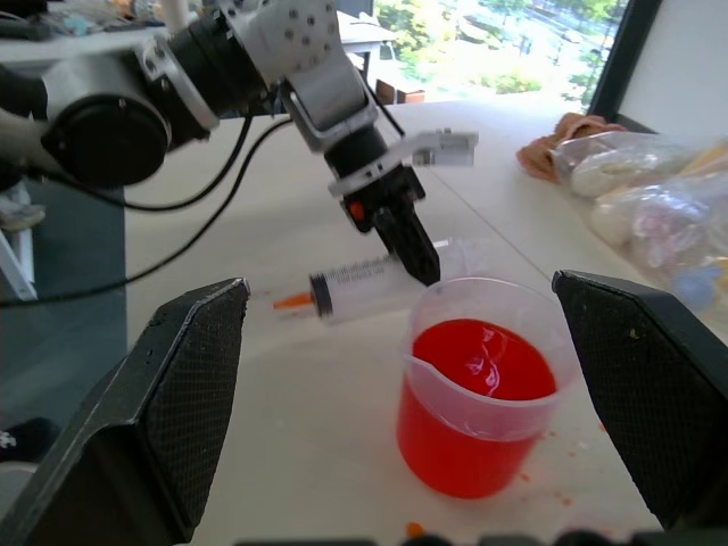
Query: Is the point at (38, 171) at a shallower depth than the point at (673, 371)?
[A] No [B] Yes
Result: A
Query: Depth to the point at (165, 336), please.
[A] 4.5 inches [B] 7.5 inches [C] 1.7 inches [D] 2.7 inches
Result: D
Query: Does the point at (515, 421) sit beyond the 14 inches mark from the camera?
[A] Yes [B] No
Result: B
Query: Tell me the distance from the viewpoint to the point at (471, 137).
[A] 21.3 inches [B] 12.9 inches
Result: B
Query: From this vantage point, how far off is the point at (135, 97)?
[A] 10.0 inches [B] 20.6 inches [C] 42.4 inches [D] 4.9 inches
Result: A
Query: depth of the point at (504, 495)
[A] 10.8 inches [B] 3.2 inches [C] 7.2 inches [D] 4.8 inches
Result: A
